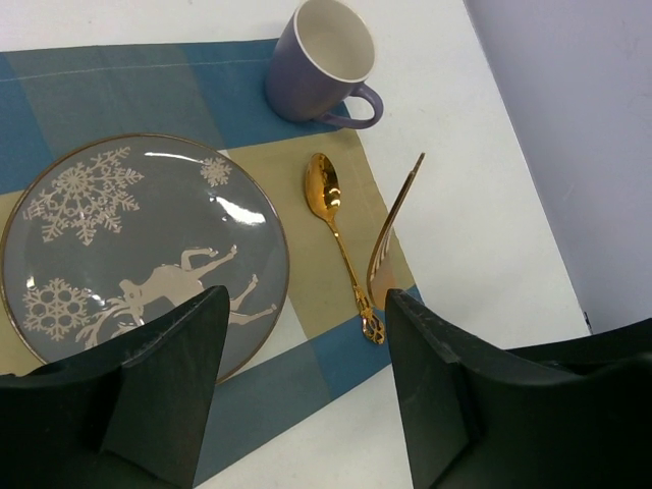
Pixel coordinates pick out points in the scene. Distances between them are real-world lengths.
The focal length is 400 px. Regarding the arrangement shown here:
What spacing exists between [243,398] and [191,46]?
1.083 ft

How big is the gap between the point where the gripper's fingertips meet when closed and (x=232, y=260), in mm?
216

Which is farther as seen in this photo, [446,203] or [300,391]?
[446,203]

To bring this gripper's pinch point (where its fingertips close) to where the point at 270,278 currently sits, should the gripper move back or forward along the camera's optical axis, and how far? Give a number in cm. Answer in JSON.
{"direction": "forward", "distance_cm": 21.1}

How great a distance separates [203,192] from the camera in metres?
0.349

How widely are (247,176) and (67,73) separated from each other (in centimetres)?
16.5

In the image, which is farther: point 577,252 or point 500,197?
point 577,252

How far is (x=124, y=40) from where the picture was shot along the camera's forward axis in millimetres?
350

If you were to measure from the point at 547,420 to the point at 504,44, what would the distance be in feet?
2.409

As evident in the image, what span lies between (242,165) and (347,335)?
0.195 metres

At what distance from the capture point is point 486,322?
1.645 feet

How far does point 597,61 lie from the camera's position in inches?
21.48

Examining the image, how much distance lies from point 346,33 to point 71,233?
0.945 feet

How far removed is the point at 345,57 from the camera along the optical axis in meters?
0.366

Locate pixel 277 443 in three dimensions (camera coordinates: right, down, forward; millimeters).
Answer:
(-39, 170, 348)

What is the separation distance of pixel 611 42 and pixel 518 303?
371mm

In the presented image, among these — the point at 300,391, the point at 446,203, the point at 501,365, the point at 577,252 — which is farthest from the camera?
the point at 577,252

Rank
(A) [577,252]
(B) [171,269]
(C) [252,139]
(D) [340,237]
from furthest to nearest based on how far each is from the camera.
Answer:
(A) [577,252]
(D) [340,237]
(C) [252,139]
(B) [171,269]

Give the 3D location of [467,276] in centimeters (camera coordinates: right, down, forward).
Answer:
(18.3, 3.3, 50.0)

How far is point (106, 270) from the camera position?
305 mm

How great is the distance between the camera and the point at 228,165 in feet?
1.169

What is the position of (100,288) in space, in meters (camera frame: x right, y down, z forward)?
(-0.168, 0.029, 0.299)

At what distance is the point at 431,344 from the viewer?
0.295ft

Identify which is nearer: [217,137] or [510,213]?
[217,137]

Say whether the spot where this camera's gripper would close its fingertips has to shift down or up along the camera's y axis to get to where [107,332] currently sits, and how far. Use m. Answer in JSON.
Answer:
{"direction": "down", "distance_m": 0.044}

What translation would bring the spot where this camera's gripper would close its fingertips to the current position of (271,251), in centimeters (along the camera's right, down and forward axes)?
(-4.1, -1.7, 21.6)

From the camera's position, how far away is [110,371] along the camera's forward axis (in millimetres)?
70
